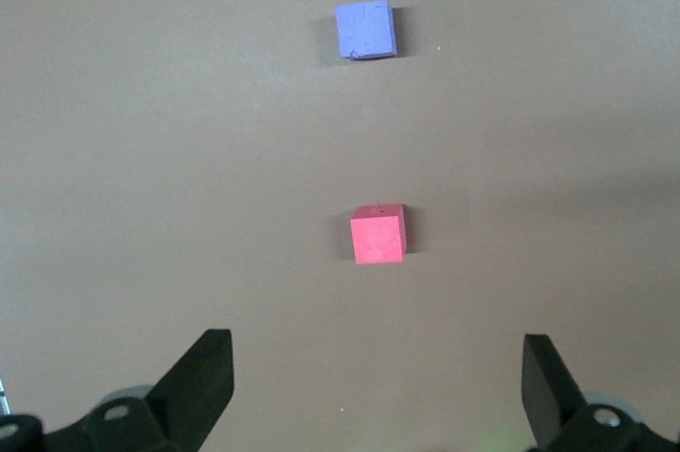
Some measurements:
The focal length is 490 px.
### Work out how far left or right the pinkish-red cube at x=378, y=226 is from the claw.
1.1 inches to the left.

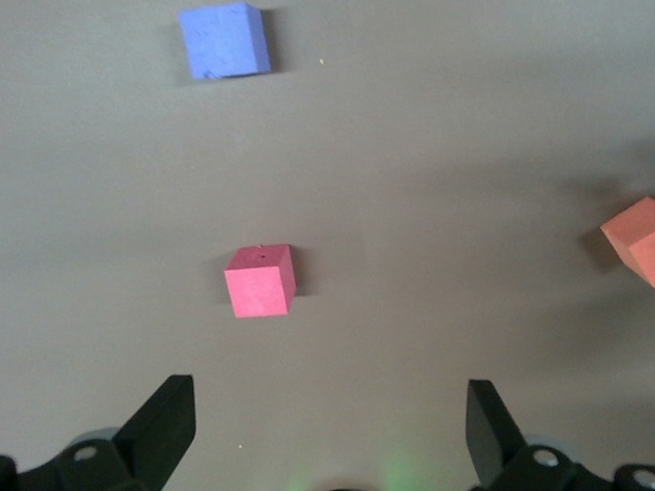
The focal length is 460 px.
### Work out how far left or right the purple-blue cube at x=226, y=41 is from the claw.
4.3 inches to the left.

